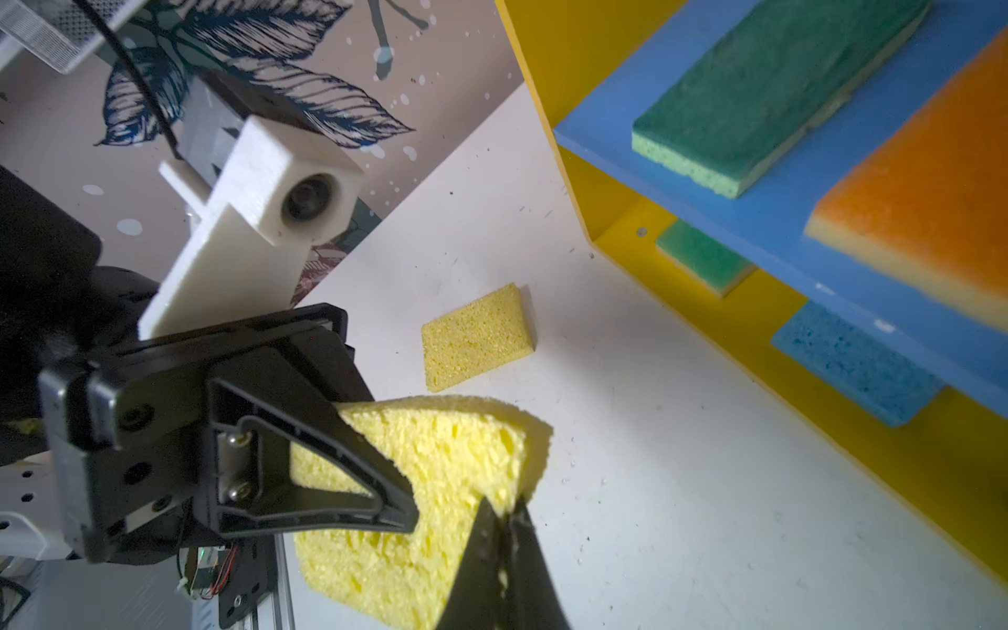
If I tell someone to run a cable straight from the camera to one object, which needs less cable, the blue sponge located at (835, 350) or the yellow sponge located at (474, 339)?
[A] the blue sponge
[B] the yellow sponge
[A]
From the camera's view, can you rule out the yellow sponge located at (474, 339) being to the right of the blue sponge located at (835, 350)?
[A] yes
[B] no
[A]
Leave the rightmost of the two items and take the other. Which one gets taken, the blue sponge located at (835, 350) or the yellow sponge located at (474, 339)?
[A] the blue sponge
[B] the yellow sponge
[B]
